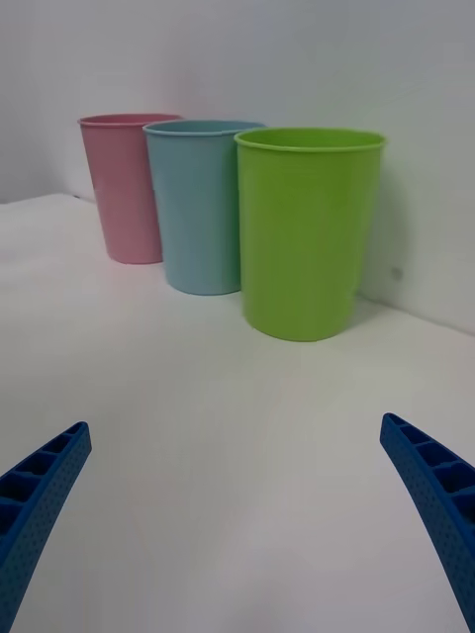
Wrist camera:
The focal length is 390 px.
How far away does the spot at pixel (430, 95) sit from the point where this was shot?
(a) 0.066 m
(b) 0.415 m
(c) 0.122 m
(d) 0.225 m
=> (b)
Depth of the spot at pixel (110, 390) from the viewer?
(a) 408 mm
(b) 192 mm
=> (a)
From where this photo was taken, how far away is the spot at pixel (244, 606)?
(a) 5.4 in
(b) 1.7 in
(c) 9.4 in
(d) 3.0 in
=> (c)
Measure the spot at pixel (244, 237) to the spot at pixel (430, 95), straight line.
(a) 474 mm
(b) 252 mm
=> (b)
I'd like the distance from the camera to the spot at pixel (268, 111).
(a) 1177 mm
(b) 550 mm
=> (b)
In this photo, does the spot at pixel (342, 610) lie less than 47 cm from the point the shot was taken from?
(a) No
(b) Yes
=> (b)
